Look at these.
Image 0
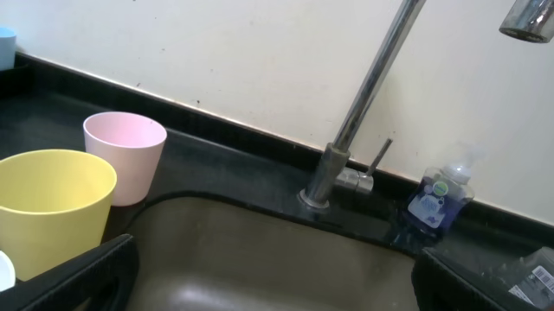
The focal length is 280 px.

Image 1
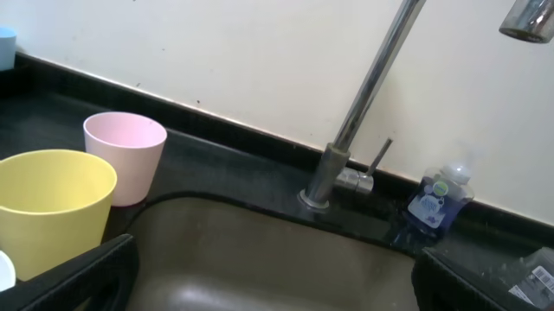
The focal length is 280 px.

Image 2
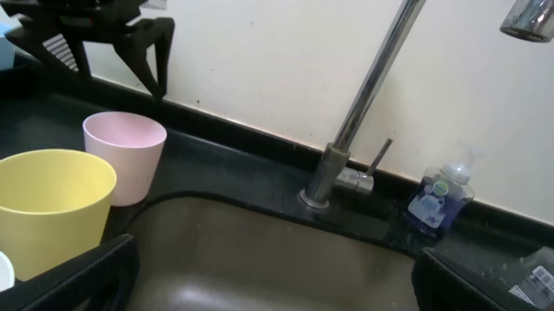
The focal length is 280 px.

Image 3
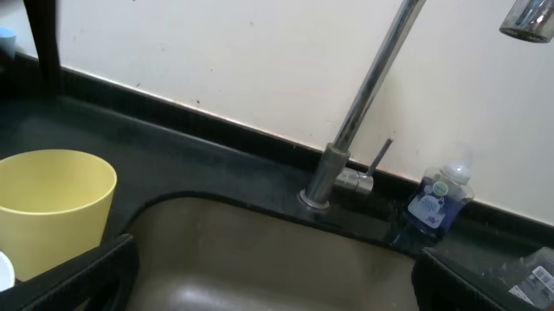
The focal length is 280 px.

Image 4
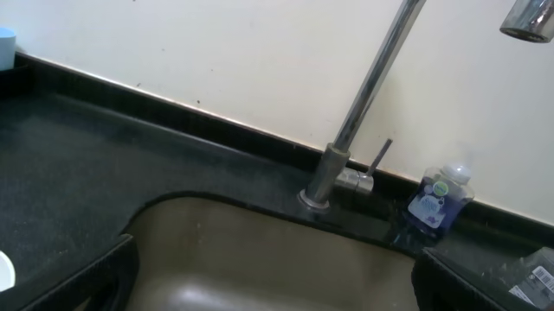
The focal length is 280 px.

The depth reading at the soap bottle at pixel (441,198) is 43.9 centimetres.
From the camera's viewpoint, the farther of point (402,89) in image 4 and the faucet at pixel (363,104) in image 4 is point (402,89) in image 4.
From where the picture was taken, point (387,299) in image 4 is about 42.2 centimetres away.
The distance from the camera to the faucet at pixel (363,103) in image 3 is 36.5 centimetres.
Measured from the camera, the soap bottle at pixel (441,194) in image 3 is 43.8 centimetres away.
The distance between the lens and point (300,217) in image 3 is 39.0 centimetres.
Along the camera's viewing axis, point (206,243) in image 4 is 38.8 centimetres out.
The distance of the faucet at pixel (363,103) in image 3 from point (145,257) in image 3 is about 33.2 centimetres.
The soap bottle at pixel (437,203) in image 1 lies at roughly 44.2 centimetres from the camera.
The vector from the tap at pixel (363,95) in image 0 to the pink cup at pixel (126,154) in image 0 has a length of 28.3 centimetres.
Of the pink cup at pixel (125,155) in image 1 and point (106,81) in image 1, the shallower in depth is the pink cup at pixel (125,155) in image 1.
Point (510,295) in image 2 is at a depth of 6.6 centimetres.
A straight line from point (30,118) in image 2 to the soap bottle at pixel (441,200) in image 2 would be 60.4 centimetres long.
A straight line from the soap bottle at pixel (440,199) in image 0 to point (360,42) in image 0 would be 27.1 centimetres long.
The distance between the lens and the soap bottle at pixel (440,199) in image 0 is 44.0 centimetres.
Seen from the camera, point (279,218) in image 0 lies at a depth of 38.5 centimetres.
